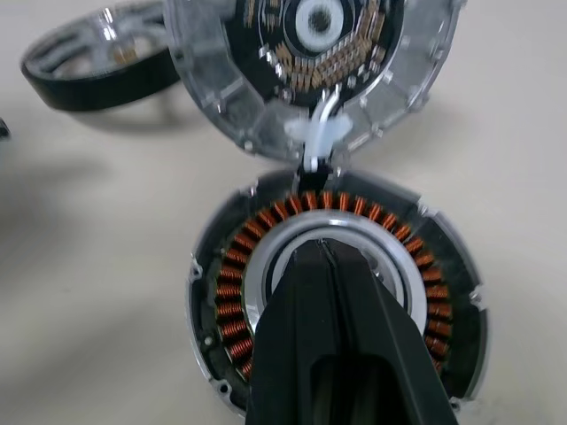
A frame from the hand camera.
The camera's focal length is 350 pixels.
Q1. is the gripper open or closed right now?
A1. It looks closed, with the black fingers together.

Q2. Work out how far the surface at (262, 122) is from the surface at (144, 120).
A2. 83 mm

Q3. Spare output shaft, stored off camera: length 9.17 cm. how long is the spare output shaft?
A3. The spare output shaft is 9.17 cm long.

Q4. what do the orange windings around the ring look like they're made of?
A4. copper wire

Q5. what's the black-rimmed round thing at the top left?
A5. a motor rotor or wheel-like ring

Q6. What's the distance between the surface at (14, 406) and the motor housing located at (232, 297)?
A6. 79 mm

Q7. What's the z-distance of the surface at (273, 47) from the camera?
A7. 109 mm

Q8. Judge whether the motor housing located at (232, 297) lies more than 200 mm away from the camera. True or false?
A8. False

